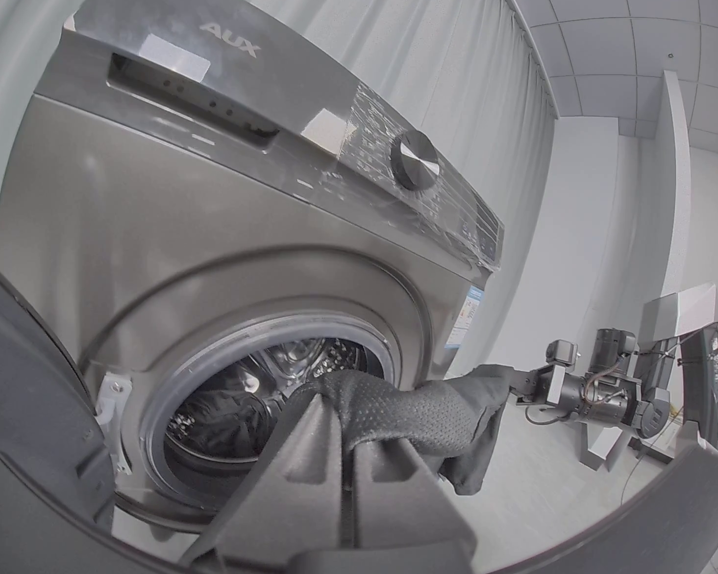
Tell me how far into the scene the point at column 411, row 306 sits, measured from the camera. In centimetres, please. 32.2
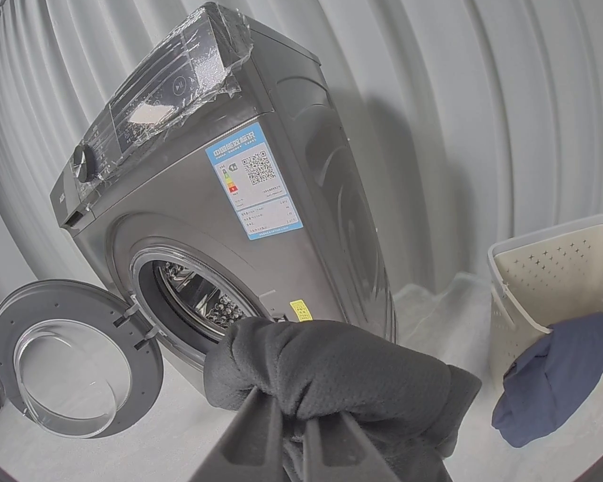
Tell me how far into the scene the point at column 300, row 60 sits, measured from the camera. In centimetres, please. 34.3
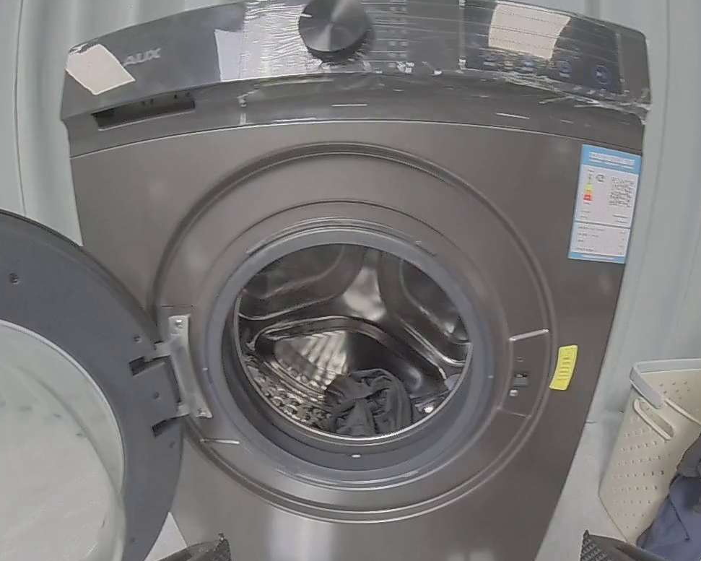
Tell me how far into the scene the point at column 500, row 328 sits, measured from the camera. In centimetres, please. 36.6
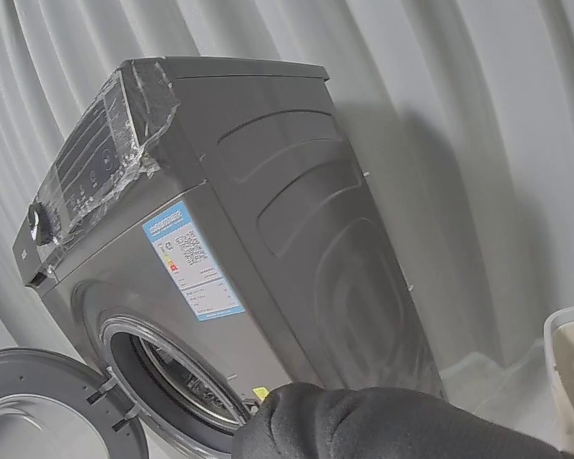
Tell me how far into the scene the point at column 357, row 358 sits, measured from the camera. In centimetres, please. 39.2
